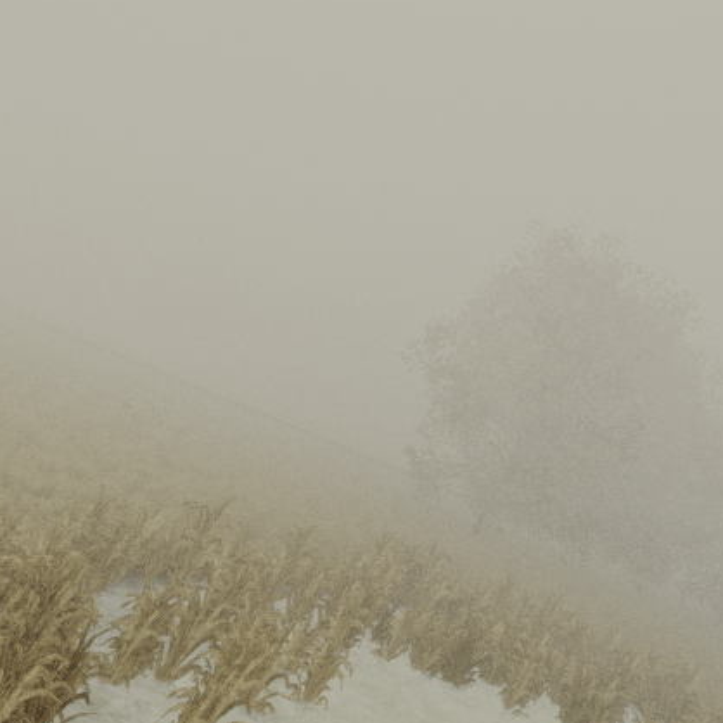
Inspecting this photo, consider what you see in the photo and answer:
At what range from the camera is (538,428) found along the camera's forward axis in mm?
30143

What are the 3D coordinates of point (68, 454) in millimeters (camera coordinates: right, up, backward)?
(-7704, -2607, -15768)

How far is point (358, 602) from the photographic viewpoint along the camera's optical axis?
11273mm

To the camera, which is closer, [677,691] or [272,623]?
[272,623]

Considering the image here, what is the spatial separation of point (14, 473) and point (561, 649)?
42.7 feet

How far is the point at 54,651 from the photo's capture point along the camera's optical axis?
617 centimetres

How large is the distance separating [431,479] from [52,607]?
27721 millimetres

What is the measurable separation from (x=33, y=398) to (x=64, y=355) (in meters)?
12.4

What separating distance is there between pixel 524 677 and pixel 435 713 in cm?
207

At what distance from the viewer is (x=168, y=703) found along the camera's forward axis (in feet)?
26.6

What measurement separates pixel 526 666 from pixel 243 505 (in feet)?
32.1

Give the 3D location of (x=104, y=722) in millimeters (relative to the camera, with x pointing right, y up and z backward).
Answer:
(-3283, -4727, -7298)

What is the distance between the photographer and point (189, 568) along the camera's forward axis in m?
10.7

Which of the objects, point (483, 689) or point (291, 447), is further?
point (291, 447)

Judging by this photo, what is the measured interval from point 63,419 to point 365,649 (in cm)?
1243

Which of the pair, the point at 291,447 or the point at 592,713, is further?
the point at 291,447

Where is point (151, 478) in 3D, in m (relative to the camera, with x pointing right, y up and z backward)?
(-5.96, -3.51, -16.71)

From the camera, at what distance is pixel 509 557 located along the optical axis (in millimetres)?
27303

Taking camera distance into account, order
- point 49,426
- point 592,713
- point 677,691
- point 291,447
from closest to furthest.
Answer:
point 592,713, point 677,691, point 49,426, point 291,447

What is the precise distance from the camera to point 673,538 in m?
30.8

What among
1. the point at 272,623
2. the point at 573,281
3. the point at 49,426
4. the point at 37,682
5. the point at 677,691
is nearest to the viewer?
the point at 37,682

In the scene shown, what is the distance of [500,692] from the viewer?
449 inches

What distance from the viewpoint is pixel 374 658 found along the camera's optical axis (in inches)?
472
